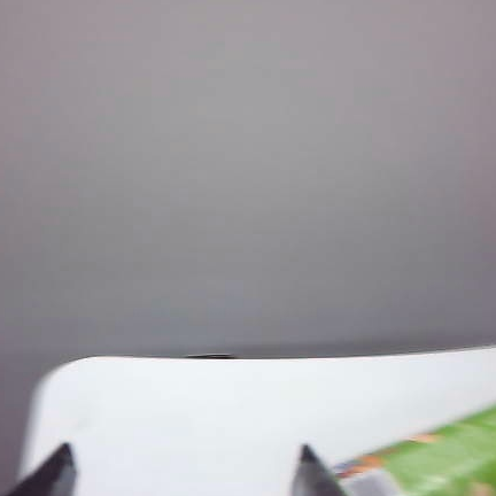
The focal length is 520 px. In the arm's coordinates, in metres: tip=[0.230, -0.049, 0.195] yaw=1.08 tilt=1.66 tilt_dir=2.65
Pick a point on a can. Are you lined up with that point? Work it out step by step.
Can: at (456, 475)
Where the gripper would land if lowered vertically: below the picture
Gap right in the picture ≈ 0.155 m
Gap up in the picture ≈ 0.178 m
Picture right, in the arm's axes = (cos(yaw), sin(yaw)) = (cos(1.08), sin(1.08)) = (0.471, 0.882)
Picture up, in the arm's axes = (-sin(yaw), cos(yaw)) = (-0.882, 0.471)
Move = gap right × picture right + gap up × picture up = 0.155 × (0.471, 0.882) + 0.178 × (-0.882, 0.471) = (-0.084, 0.221) m
Target = tip + move = (0.230, -0.049) + (-0.084, 0.221) = (0.146, 0.172) m
Distance to move = √((-0.084)² + 0.221²) = 0.236 m
Lined up (within 0.02 m)? 0.236 ≥ 0.02, so no
